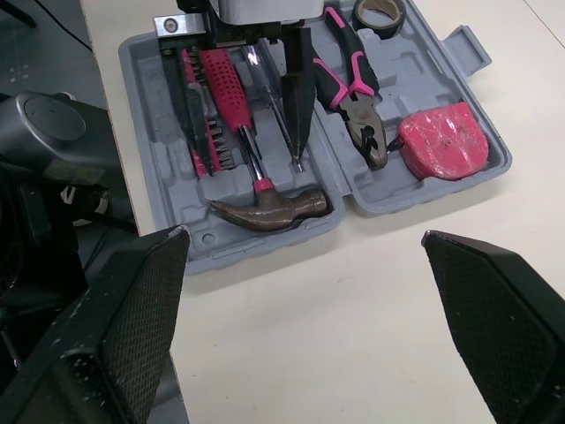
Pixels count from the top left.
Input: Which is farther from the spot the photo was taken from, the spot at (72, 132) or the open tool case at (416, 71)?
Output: the spot at (72, 132)
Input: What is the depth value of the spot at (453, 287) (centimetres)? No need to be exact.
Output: 9 cm
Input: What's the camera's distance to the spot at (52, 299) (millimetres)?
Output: 267 mm
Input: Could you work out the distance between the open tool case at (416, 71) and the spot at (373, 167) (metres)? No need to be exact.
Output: 0.10 m
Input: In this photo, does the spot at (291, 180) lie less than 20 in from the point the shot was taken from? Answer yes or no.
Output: yes
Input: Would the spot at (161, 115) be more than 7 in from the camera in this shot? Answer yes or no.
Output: yes
